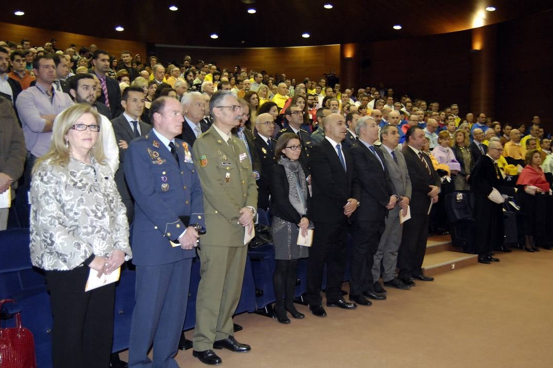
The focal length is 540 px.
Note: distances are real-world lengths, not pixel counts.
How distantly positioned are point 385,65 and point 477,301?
524 inches

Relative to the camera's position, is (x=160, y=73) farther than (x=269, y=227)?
Yes

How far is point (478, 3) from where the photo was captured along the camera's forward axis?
12395mm

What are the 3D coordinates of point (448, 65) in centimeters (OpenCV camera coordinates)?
(492, -339, 1561)

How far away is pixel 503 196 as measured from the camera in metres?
6.93

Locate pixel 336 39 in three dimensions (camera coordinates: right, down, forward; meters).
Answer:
(1.87, -4.53, 17.04)

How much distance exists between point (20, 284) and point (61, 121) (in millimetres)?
1069

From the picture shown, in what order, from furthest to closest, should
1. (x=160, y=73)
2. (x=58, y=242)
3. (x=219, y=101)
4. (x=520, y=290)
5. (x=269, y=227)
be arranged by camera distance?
(x=160, y=73) → (x=520, y=290) → (x=269, y=227) → (x=219, y=101) → (x=58, y=242)

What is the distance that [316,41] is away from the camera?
1748 centimetres

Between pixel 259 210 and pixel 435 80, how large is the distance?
12.9 metres

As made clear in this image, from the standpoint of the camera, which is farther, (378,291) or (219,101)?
(378,291)

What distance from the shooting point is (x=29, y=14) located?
549 inches

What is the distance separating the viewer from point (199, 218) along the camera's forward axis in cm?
309

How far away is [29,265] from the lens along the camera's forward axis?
2.94 m

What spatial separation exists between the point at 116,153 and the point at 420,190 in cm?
325

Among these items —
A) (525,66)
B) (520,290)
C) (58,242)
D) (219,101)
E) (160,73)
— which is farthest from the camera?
(525,66)

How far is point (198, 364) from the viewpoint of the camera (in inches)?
130

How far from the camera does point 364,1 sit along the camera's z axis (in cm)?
1297

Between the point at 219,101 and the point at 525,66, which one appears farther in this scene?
the point at 525,66

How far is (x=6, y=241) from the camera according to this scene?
9.51 ft

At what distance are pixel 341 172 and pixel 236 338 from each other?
162cm

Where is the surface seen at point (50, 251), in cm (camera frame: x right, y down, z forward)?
(-96, 29, 229)

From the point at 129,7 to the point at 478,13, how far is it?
8660mm
